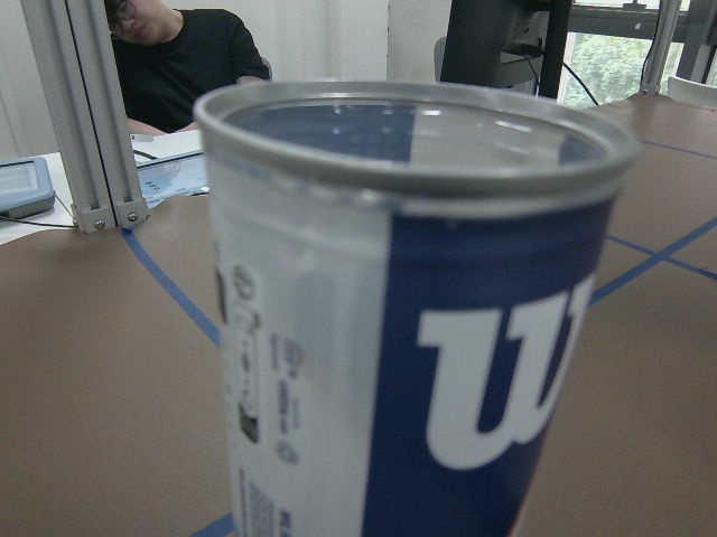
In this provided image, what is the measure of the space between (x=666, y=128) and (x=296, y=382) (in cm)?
103.0

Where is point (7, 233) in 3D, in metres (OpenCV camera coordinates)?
(-0.524, -0.056, 0.772)

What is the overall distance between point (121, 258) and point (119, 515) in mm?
284

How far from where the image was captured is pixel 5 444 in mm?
296

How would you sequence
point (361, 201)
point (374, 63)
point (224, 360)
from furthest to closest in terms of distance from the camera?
point (374, 63)
point (224, 360)
point (361, 201)

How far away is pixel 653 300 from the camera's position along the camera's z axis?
0.437 metres

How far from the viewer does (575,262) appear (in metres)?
0.158

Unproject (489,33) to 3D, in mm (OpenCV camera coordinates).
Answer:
(248, -453, 989)

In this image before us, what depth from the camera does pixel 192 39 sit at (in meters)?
1.496

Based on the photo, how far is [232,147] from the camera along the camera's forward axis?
0.392 ft

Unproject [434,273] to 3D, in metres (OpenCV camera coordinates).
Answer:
(0.017, 0.001, 0.118)

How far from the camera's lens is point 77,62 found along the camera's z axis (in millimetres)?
461

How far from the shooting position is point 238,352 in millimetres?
141

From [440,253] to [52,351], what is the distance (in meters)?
0.351

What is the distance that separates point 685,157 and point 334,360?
2.809 ft

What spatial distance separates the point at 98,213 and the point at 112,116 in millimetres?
96

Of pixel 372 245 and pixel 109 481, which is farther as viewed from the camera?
pixel 109 481

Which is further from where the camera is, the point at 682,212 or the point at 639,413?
the point at 682,212

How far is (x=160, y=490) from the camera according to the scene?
27.2cm

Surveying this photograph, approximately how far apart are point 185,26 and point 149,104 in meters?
0.245

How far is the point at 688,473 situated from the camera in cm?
28.4

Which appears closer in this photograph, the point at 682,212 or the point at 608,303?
the point at 608,303

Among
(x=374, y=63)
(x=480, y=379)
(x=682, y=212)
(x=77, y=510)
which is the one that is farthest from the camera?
(x=374, y=63)
